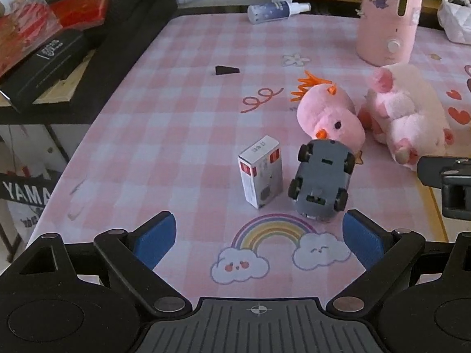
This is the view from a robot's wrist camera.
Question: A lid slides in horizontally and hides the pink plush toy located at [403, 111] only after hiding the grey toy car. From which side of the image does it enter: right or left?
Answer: Left

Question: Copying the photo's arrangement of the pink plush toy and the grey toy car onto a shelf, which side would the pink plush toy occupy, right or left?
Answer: Right

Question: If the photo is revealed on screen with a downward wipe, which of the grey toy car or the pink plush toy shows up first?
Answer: The pink plush toy

